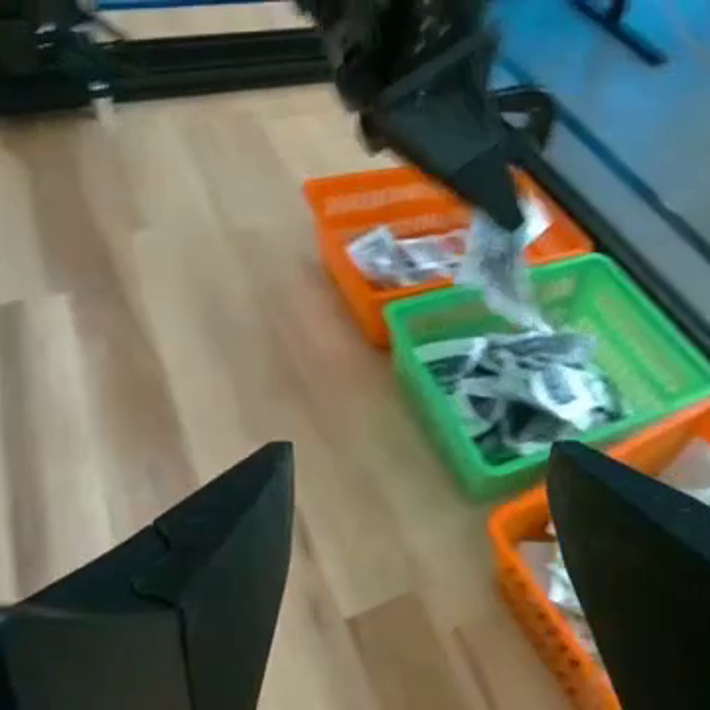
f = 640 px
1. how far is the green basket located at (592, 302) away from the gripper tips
around 32.1 cm
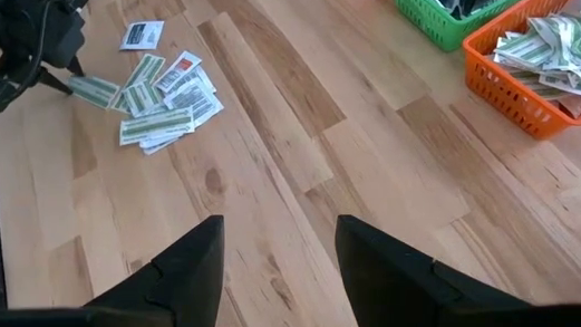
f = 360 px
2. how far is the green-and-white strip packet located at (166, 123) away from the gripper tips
around 33.1 cm
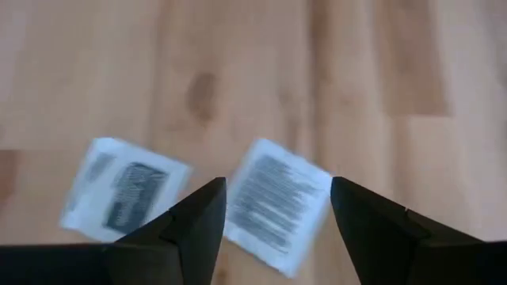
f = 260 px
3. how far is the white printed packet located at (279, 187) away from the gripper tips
around 3.4 cm
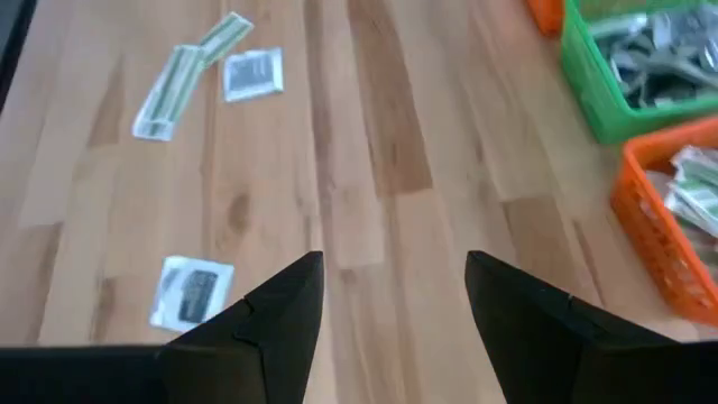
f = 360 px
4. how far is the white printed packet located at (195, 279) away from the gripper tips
around 21.4 cm
